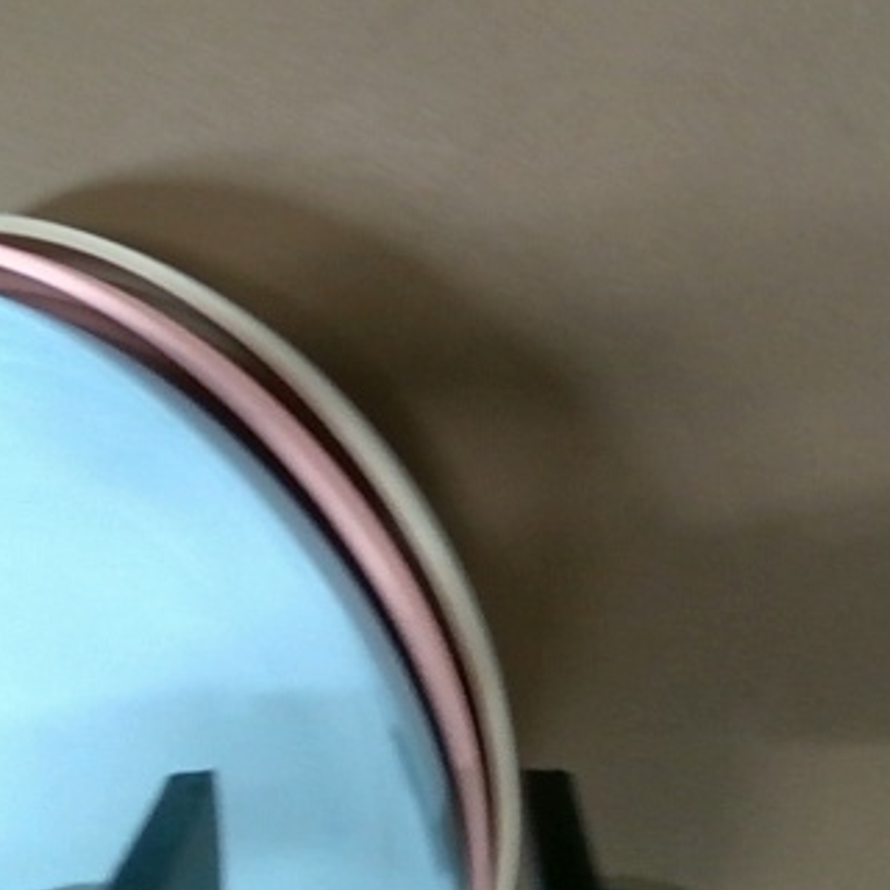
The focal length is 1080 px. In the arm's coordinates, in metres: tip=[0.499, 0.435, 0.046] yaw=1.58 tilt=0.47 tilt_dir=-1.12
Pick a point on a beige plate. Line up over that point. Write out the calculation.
Beige plate: at (493, 702)
Spot straight below the gripper: (410, 771)
Offset right in the picture ≈ 0.014 m
Offset up in the picture ≈ 0.016 m
Picture right, in the arm's axes = (cos(yaw), sin(yaw)) = (cos(1.58), sin(1.58)) = (-0.009, 1.000)
Picture up, in the arm's axes = (-sin(yaw), cos(yaw)) = (-1.000, -0.009)
Move = offset right × picture right + offset up × picture up = 0.014 × (-0.009, 1.000) + 0.016 × (-1.000, -0.009) = (-0.016, 0.014) m
Target = tip + move = (0.499, 0.435) + (-0.016, 0.014) = (0.483, 0.449) m
Length of the move = √((-0.016)² + 0.014²) = 0.021 m
Lined up to begin with (within 0.02 m)? 0.021 ≥ 0.02, so no
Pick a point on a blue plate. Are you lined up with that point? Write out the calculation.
Blue plate: at (15, 624)
Spot straight below the gripper: (410, 771)
Offset right in the picture ≈ -0.091 m
Offset up in the picture ≈ 0.006 m
Picture right, in the arm's axes = (cos(yaw), sin(yaw)) = (cos(1.58), sin(1.58)) = (-0.009, 1.000)
Picture up, in the arm's axes = (-sin(yaw), cos(yaw)) = (-1.000, -0.009)
Move = offset right × picture right + offset up × picture up = -0.091 × (-0.009, 1.000) + 0.006 × (-1.000, -0.009) = (-0.005, -0.091) m
Target = tip + move = (0.499, 0.435) + (-0.005, -0.091) = (0.494, 0.344) m
Length of the move = √((-0.005)² + (-0.091)²) = 0.091 m
Lined up (within 0.02 m)? 0.091 ≥ 0.02, so no
